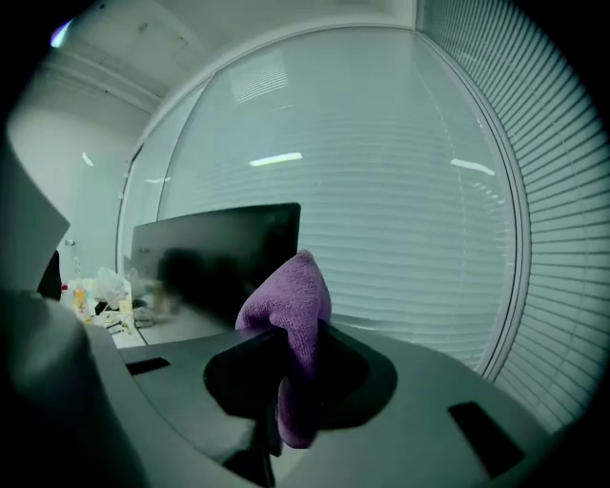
- depth offset the surface at (176, 204) relative to the surface at (355, 290): 21 centimetres
- depth offset the surface at (307, 124) relative to the surface at (375, 212): 5 centimetres
- depth offset the surface at (220, 154) relative to the surface at (269, 172): 7 centimetres
- the surface at (292, 278) camera distance: 10 centimetres
- direct distance the surface at (375, 212)–the surface at (355, 290): 15 centimetres
- the surface at (176, 204) → the surface at (307, 124) length: 58 centimetres
